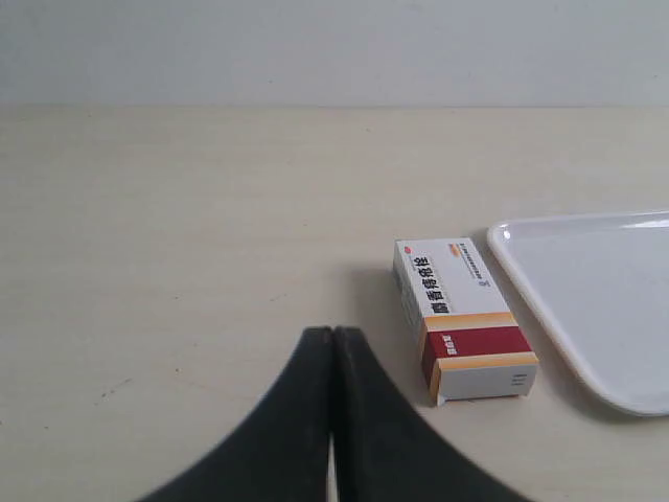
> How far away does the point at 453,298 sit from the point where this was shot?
It's about 0.341m away.
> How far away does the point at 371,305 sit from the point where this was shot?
It's about 0.377m away.
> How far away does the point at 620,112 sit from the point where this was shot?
It's about 0.683m away.
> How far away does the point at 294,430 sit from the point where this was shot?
It's about 0.075m away.
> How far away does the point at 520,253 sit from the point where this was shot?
It's about 0.431m away.
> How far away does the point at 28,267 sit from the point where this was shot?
It's about 0.404m away.
